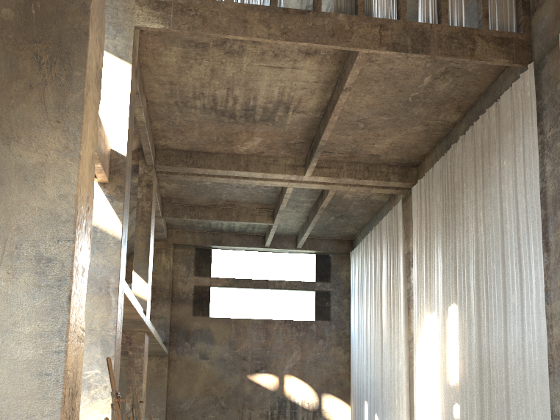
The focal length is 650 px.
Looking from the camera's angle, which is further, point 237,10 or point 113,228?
point 237,10

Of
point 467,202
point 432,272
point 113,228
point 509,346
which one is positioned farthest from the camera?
point 432,272

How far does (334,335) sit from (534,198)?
55.7 feet

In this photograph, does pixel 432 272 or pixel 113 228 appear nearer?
pixel 113 228

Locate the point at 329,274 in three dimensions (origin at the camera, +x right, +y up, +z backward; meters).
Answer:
(2.25, -2.94, -29.20)

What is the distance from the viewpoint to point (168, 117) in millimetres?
17894

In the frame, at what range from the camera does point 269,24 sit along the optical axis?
13227 millimetres

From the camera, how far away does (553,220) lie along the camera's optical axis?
12.2 m

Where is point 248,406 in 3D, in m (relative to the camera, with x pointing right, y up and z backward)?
(-1.37, -8.44, -27.06)

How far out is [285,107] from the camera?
675 inches

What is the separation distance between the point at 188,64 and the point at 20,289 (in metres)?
11.4

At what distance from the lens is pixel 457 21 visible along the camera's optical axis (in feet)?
46.5

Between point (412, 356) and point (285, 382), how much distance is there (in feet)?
30.4

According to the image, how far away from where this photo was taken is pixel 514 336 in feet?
42.1

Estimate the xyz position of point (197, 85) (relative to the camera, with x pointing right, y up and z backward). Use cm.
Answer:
(-197, 293, -1620)

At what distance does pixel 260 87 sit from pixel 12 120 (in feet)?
38.1

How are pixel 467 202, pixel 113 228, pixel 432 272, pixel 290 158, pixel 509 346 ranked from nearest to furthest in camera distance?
pixel 113 228, pixel 509 346, pixel 467 202, pixel 432 272, pixel 290 158

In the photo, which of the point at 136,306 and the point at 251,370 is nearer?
the point at 136,306

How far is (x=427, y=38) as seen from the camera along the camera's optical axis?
13576 mm

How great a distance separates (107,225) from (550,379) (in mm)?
8631

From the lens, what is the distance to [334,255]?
29513 mm

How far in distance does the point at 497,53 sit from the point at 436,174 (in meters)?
5.23

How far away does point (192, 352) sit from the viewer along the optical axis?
90.2ft
